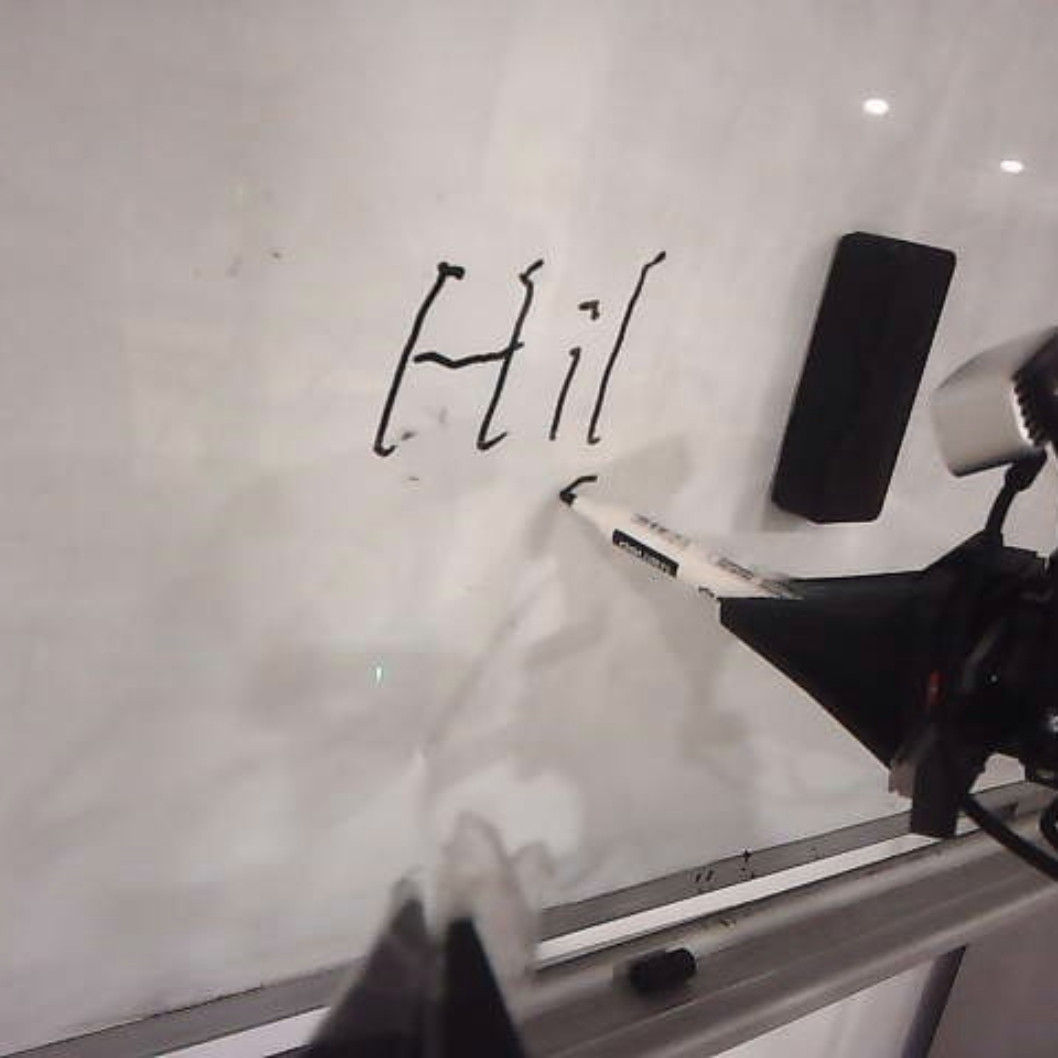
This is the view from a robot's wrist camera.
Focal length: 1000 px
- true width of the black eraser at (887, 285): 5.1 centimetres
- the black eraser at (887, 285) overall length: 12.3 centimetres
- the black eraser at (887, 285) ↔ the whiteboard at (177, 662) distance: 31.5 centimetres
- the whiteboard camera depth: 32.1 centimetres
